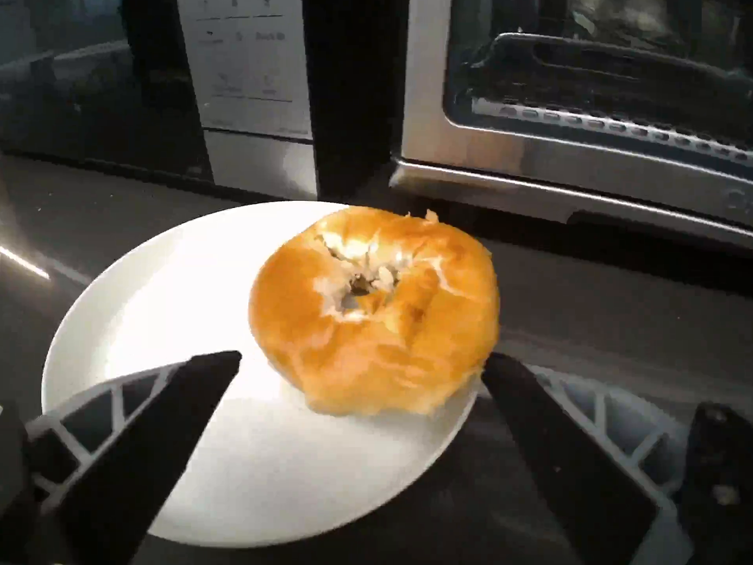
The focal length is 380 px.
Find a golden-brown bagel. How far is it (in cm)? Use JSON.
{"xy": [405, 344], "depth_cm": 11.2}
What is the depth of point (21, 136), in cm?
36.2
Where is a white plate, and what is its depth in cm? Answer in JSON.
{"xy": [115, 330], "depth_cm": 16.4}
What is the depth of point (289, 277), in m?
0.13
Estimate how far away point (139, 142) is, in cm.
28.3
